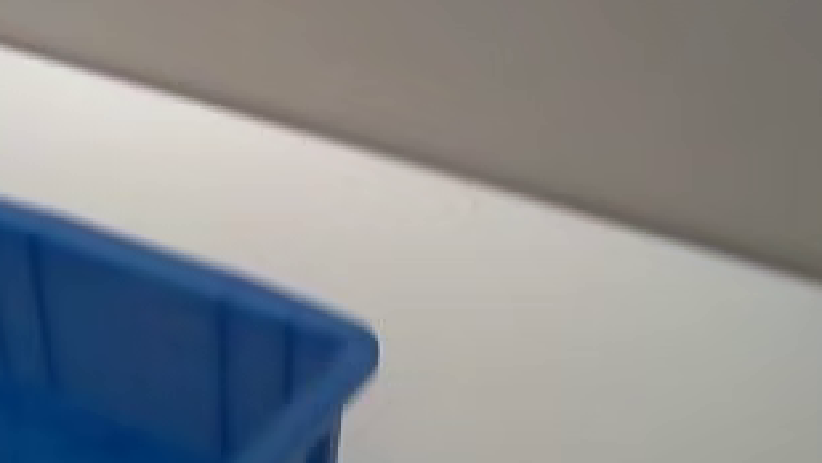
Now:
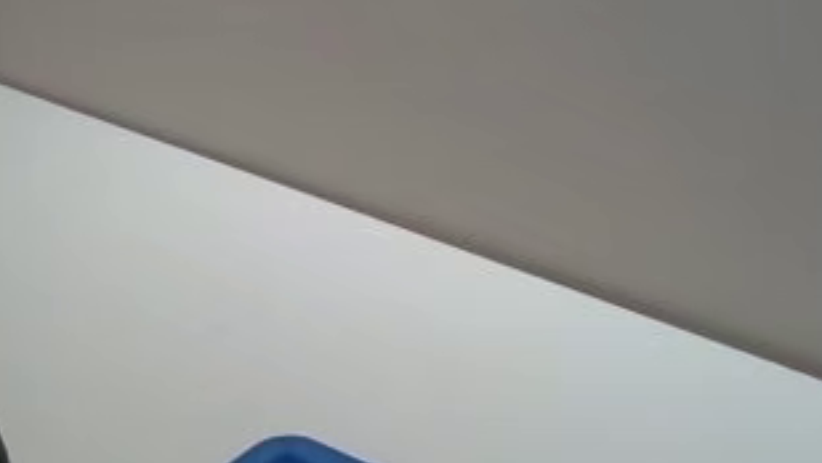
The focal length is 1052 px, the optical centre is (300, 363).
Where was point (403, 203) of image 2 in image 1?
[80, 44]
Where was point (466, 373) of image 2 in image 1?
[136, 181]
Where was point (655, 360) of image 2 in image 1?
[308, 164]
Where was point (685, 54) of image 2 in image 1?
out of view
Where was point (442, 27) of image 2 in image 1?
out of view
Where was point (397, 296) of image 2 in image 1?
[74, 122]
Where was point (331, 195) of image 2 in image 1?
[12, 42]
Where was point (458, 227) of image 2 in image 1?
[134, 63]
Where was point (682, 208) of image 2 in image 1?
[325, 27]
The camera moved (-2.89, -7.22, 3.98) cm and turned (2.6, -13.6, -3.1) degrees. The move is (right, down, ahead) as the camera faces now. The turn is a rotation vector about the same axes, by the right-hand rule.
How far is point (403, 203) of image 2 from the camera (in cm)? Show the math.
Same point in image 1: (80, 44)
Lens distortion: small
Without the rotation = (80, 44) rotated by (-2.6, 13.6, 3.1) degrees = (350, 97)
Parallax in y = 97 - 203 = -106 px
Pixels from centre = 97 - 363 = -266 px
Depth = (focal length * move down - pixels from centre * move ahead) / parallax = (1052 * (-7.22) - (-266) * 3.98) / (-106) = (-7595.44 - (-1058.68)) / (-106) = -6536.76 / (-106) = 61.7 cm
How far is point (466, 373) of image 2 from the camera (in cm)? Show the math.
Same point in image 1: (136, 181)
Lens distortion: small
Without the rotation = (136, 181) rotated by (-2.6, 13.6, 3.1) degrees = (396, 229)
Parallax in y = 229 - 373 = -144 px
Pixels from centre = 229 - 363 = -134 px
Depth = (focal length * move down - pixels from centre * move ahead) / parallax = (1052 * (-7.22) - (-134) * 3.98) / (-144) = (-7595.44 - (-533.32)) / (-144) = -7062.12 / (-144) = 49.0 cm
